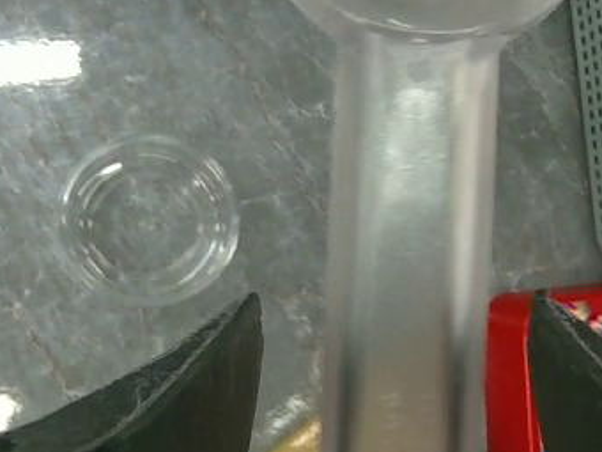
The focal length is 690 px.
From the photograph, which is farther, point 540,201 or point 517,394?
point 540,201

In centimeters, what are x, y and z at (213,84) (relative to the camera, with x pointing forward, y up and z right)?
(41.1, 8.2, -4.9)

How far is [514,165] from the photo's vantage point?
465mm

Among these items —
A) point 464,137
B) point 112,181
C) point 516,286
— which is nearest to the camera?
point 464,137

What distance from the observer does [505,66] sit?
1.529 feet

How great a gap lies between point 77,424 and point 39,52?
33.7cm

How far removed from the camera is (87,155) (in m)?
0.393

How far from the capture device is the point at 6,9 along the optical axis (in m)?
0.384

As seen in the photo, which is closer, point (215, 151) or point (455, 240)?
point (455, 240)

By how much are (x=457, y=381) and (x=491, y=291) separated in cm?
37.8

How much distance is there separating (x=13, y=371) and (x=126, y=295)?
6.6 centimetres

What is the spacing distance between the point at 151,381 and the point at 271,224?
31.3 cm

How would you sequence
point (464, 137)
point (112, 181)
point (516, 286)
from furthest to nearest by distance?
1. point (516, 286)
2. point (112, 181)
3. point (464, 137)

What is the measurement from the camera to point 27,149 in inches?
15.16

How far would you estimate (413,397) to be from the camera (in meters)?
0.094

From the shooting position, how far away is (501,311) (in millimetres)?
436

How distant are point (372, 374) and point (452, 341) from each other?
0.012 metres

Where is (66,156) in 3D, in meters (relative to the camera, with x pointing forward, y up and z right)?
(0.390, 0.037, -0.123)

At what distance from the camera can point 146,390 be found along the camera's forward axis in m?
0.102

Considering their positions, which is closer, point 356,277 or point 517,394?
point 356,277

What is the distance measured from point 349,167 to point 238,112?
0.326 metres

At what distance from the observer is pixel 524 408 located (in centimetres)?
40.5

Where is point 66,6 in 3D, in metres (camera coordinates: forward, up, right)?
(0.392, 0.118, -0.124)
